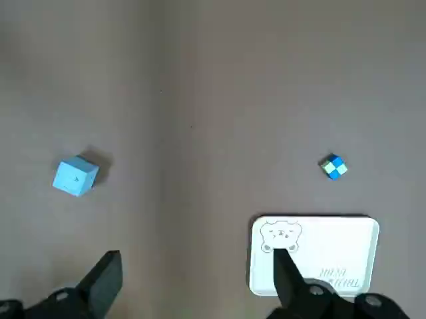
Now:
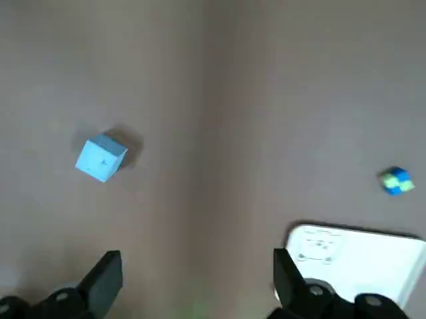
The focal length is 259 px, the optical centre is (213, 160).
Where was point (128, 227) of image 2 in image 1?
[107, 238]
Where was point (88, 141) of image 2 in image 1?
[61, 163]
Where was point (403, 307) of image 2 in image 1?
[371, 286]
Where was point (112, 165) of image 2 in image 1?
[85, 181]
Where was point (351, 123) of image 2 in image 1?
[283, 121]
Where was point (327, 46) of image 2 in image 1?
[249, 62]
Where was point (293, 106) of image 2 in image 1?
[232, 112]
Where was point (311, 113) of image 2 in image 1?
[248, 117]
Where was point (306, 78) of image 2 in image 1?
[237, 88]
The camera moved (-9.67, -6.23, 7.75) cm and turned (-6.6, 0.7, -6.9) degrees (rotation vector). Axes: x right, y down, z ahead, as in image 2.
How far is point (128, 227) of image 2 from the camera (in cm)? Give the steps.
In image 1: (107, 238)
Lens distortion: small
With the camera's turn undone = (107, 238) rotated by (6.6, -0.7, 6.9) degrees = (99, 194)
Disparity in y = 194 - 227 = -33 px
Pixels from centre = 194 - 160 = 34 px
Depth = (focal length * move down - pixels from centre * move ahead) / disparity = (259 * (-6.23) - 34 * 7.75) / (-33) = (-1613.57 - 263.5) / (-33) = -1877.07 / (-33) = 56.9 cm
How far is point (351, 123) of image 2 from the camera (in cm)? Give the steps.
In image 1: (283, 121)
Lens distortion: small
With the camera's turn undone = (283, 121) rotated by (6.6, -0.7, 6.9) degrees = (287, 99)
Disparity in x = 287 - 351 = -64 px
Pixels from centre = 287 - 213 = 74 px
Depth = (focal length * move right - pixels from centre * move ahead) / disparity = (259 * (-9.67) - 74 * 7.75) / (-64) = (-2504.53 - 573.5) / (-64) = -3078.03 / (-64) = 48.1 cm
